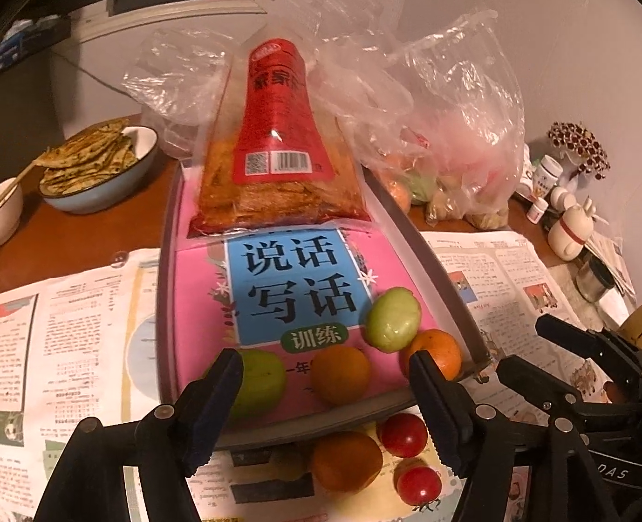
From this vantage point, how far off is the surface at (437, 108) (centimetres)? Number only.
25.4

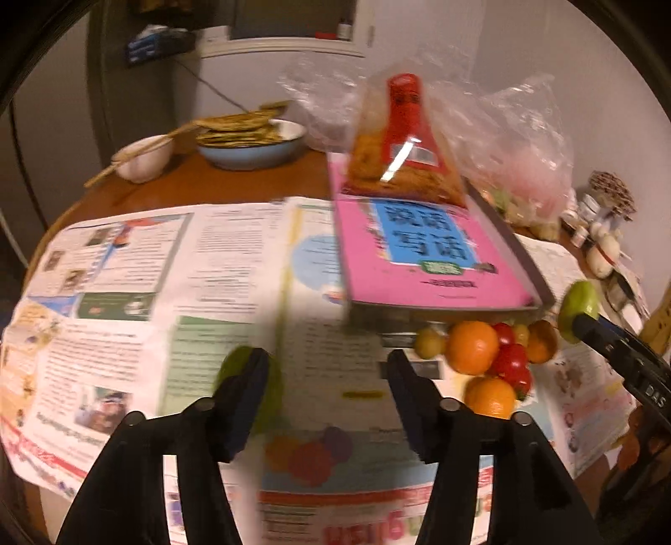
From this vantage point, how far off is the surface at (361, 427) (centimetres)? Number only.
14.7

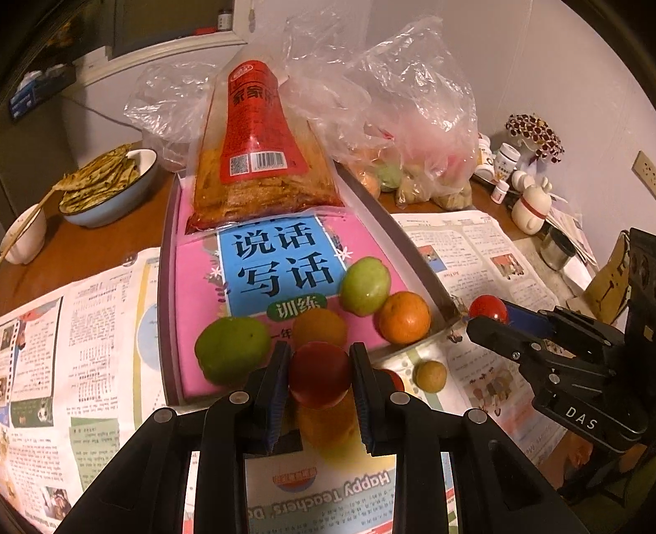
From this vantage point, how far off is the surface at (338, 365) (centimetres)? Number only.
10.2

